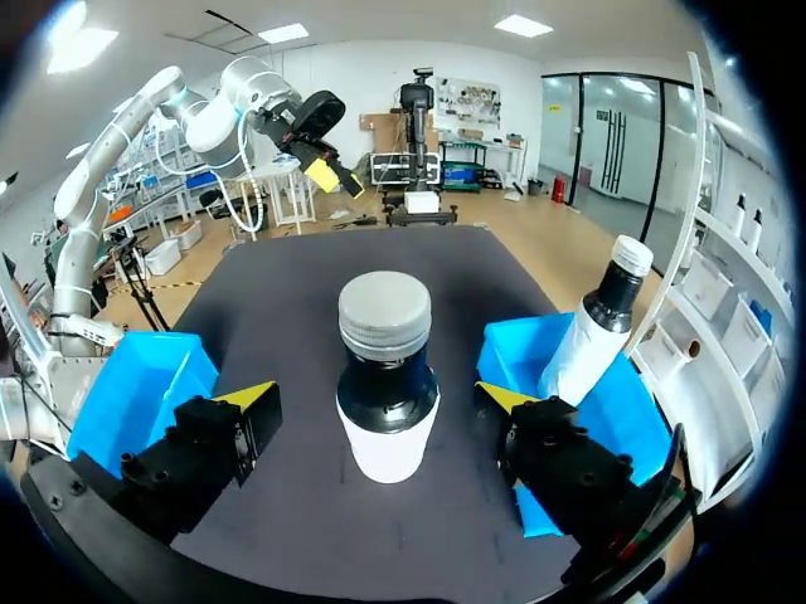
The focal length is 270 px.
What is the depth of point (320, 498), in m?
0.19
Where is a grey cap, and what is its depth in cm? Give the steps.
Location: (384, 305)
Edges: (339, 316), (430, 316)
Apparent span = 430 - 339 = 91 px
Actual span ≈ 3.6 cm
Distance from the camera = focal length · actual span / apparent span = 270 · 3.6 / 91 = 10.7 cm
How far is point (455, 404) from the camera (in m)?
0.27
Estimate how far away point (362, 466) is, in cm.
19.8
